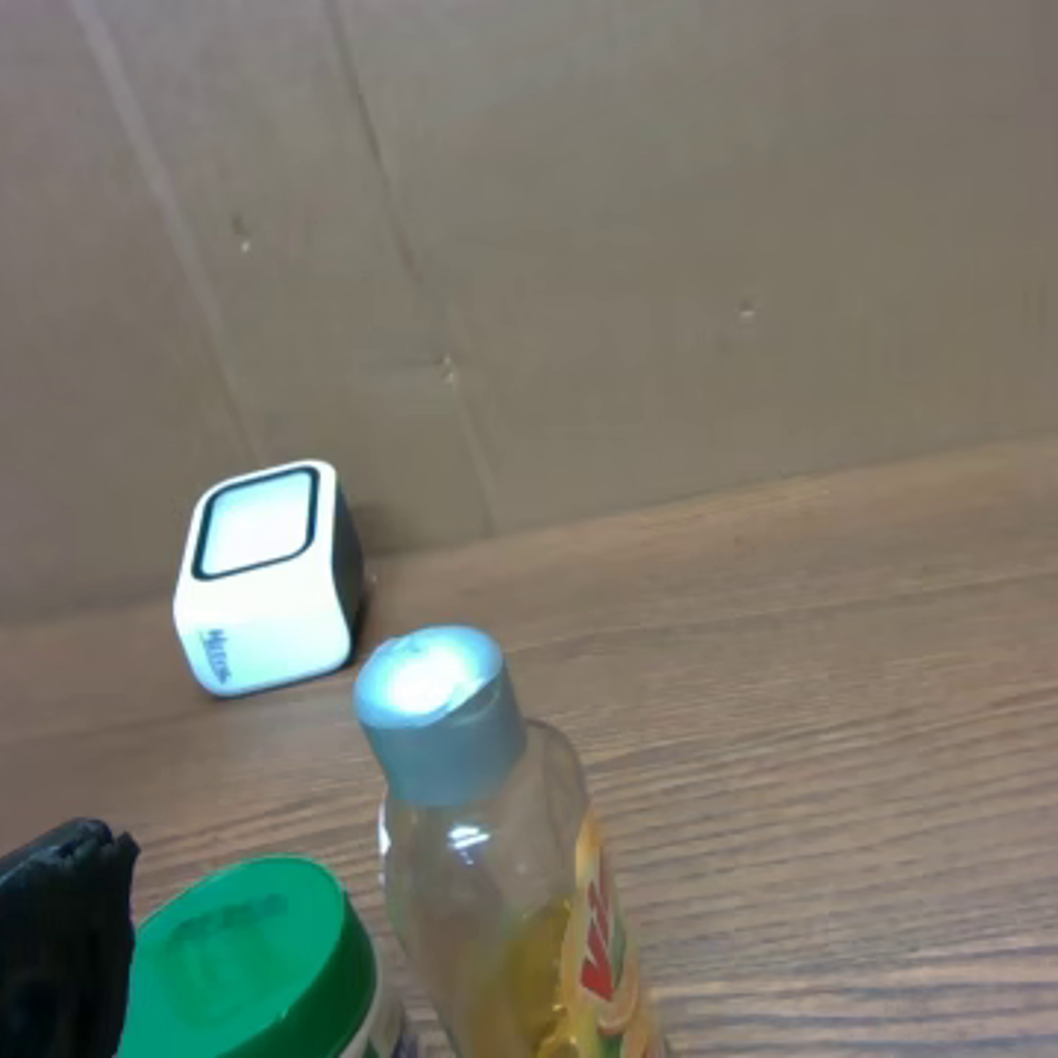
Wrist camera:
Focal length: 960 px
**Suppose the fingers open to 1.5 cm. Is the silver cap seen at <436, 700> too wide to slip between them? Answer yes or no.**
Yes

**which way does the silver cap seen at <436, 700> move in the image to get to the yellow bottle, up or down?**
Down

